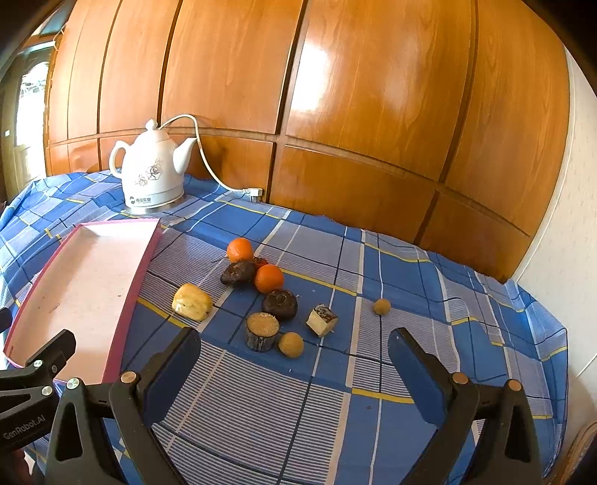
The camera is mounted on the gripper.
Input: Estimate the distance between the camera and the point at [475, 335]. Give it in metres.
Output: Approximately 0.264 m.
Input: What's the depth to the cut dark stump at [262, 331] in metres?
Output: Approximately 0.220 m.
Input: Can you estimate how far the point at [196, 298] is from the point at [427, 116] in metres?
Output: Approximately 0.528 m.
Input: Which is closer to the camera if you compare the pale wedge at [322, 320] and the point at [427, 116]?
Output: The pale wedge at [322, 320].
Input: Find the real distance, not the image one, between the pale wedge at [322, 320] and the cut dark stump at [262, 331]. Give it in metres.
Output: Approximately 0.067 m.
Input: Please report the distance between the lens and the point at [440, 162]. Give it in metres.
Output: Approximately 0.394 m.
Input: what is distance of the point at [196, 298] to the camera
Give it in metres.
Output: Approximately 0.236 m.
